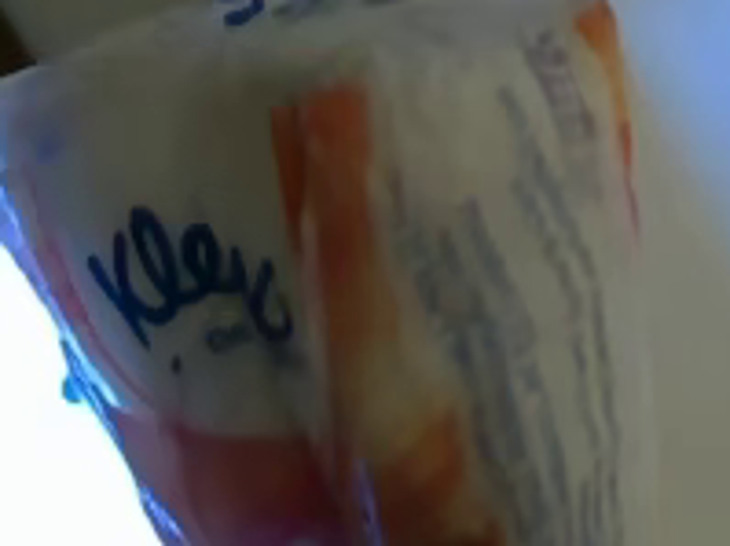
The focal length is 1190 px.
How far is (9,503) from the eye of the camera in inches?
5.00

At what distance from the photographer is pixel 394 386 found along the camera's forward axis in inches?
3.22

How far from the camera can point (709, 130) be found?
19.2 cm

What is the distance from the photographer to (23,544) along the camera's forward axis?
12.7cm

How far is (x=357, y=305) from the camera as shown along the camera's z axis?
81 mm

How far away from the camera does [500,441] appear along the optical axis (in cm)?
8.2
